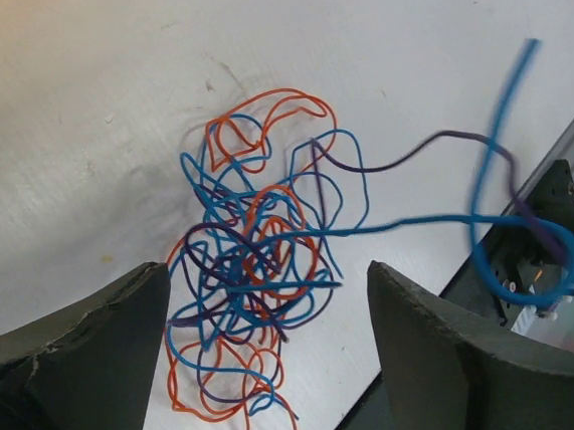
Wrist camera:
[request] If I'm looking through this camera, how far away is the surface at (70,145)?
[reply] I'd estimate 19.1 cm.
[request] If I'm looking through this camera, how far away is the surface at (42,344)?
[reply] I'd estimate 7.7 cm.
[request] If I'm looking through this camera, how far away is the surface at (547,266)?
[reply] I'd estimate 45.1 cm.
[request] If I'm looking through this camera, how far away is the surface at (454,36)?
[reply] I'd estimate 36.9 cm.
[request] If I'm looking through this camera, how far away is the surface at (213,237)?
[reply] I'd estimate 23.4 cm.
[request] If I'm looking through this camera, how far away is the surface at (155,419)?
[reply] I'd estimate 21.7 cm.
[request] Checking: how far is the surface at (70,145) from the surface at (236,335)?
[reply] Just about 13.1 cm.
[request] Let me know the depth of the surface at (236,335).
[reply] I'd say 24.3 cm.
